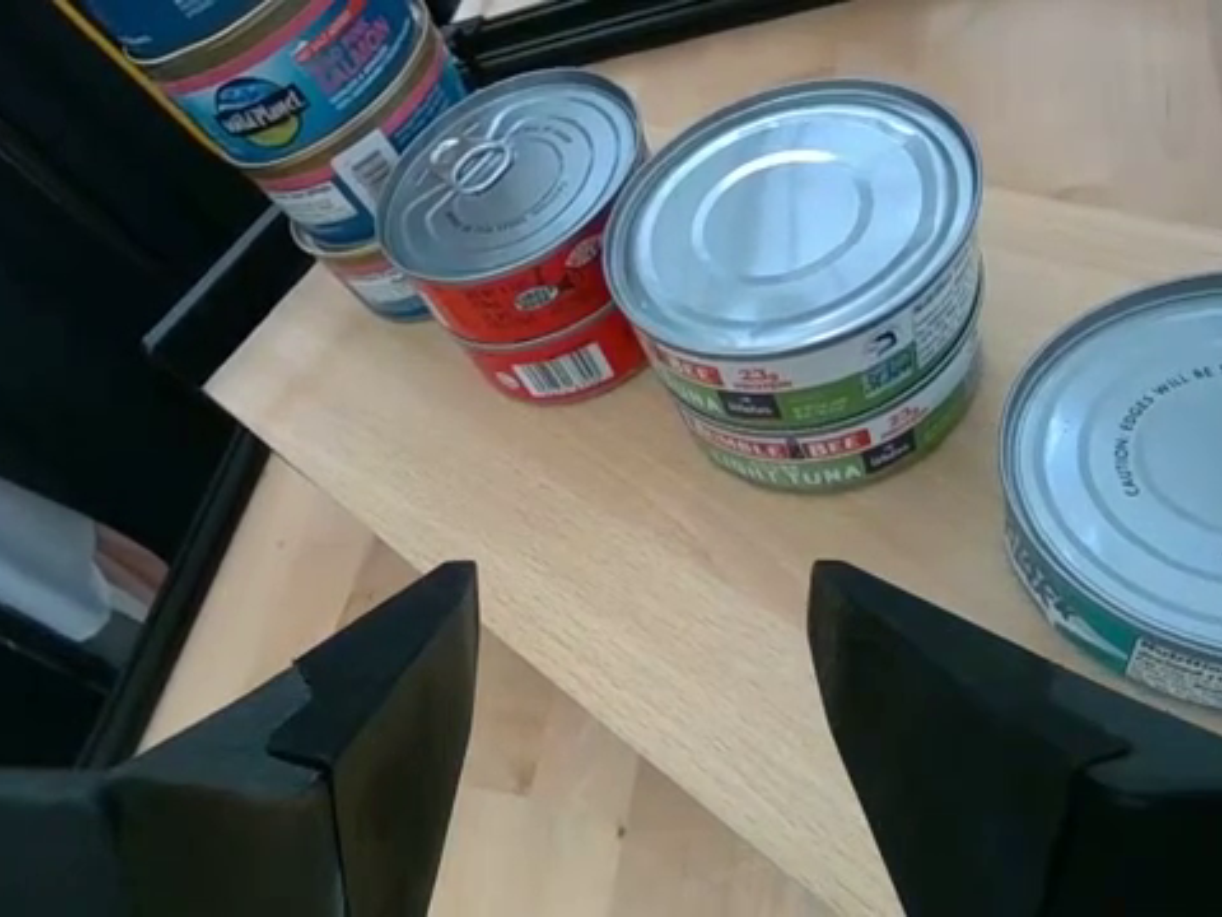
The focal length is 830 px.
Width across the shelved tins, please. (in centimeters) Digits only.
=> 8.5
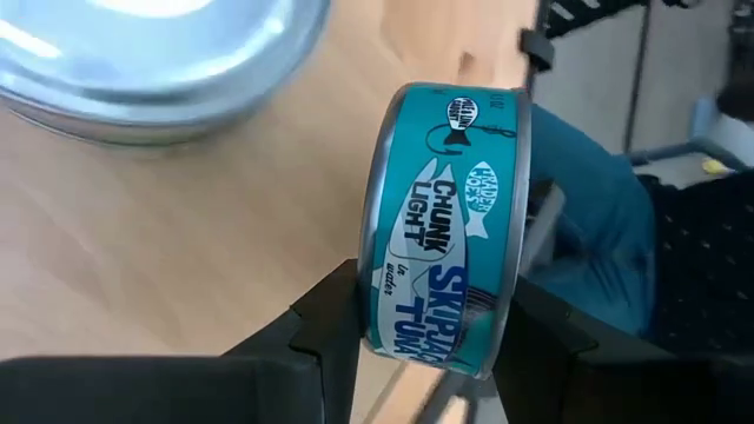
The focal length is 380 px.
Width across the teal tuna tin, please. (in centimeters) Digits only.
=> 3.4
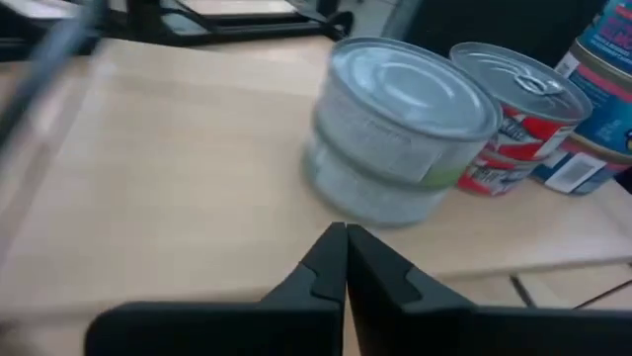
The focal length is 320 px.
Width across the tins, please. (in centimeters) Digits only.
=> 7.5
